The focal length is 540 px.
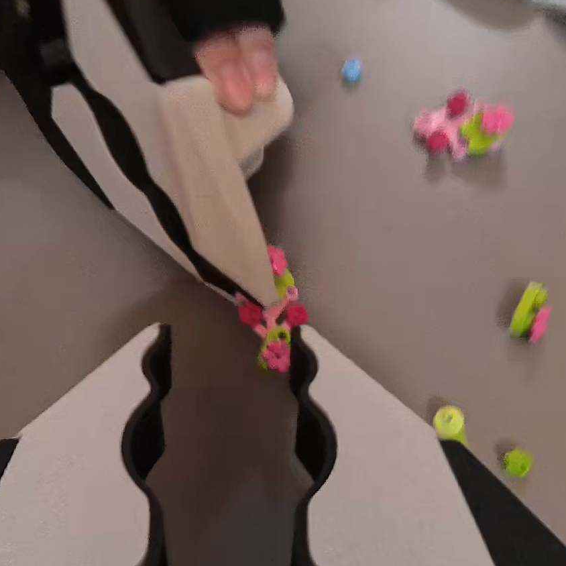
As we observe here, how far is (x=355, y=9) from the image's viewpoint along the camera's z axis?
25.1 centimetres

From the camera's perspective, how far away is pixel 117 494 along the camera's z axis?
7.6 centimetres

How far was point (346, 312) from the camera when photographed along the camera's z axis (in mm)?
187

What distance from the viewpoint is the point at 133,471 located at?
0.083 m

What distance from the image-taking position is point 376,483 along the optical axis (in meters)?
0.082

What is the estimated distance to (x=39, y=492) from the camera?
7.6 cm

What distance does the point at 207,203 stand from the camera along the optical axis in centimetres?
15.4

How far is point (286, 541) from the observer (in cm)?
15.3

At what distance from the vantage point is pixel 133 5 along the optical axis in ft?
0.465
